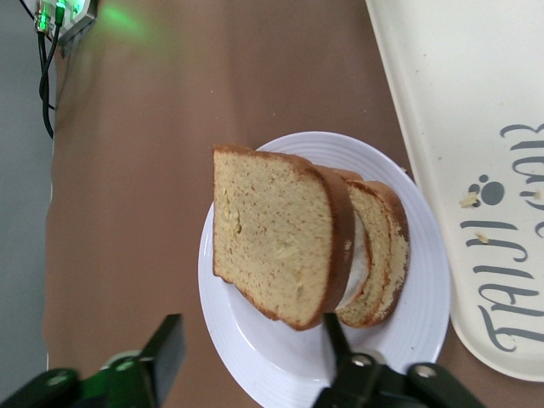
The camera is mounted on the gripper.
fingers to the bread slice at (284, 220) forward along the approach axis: 50mm.
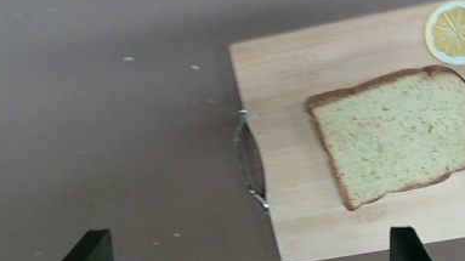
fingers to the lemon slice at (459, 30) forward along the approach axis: 262mm.
